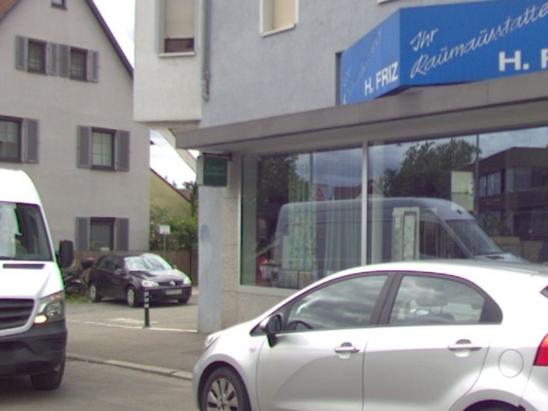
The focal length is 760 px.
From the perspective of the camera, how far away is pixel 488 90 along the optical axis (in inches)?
317

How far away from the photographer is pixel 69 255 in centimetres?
952

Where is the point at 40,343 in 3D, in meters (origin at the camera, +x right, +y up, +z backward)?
(-2.33, -1.37, -8.08)

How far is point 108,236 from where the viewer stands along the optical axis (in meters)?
28.8

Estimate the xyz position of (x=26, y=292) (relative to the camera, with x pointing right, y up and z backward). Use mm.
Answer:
(-2466, -869, -8094)

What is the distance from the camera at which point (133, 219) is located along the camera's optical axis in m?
29.3

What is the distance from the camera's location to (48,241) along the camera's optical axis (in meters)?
9.32

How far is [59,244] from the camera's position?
9420 mm

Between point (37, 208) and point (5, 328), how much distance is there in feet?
6.48

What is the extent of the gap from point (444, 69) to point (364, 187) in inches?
98.8

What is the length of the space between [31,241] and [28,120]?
1797 cm

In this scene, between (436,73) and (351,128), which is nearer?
(436,73)

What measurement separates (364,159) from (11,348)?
559cm

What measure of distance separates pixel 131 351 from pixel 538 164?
771 cm

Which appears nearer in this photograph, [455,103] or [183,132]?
[455,103]

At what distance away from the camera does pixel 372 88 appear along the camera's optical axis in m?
9.78

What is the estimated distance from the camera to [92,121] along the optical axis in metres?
28.5

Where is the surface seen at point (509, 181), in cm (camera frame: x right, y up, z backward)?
(424, 43, -1333)

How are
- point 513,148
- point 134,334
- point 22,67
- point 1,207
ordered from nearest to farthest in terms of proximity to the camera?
point 1,207, point 513,148, point 134,334, point 22,67

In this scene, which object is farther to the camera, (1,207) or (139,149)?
(139,149)

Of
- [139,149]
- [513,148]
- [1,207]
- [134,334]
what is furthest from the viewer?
[139,149]

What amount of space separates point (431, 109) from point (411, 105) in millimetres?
343

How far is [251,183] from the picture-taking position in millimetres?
13312
